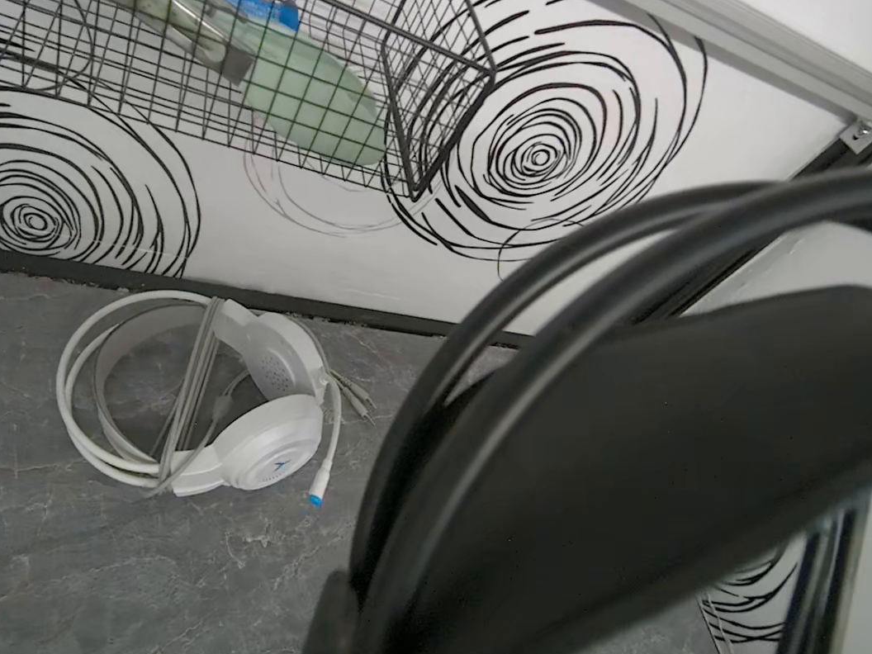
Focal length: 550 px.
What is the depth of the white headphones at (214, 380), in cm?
46.0
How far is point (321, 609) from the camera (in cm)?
8.3
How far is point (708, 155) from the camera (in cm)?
59.2
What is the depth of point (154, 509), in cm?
45.0
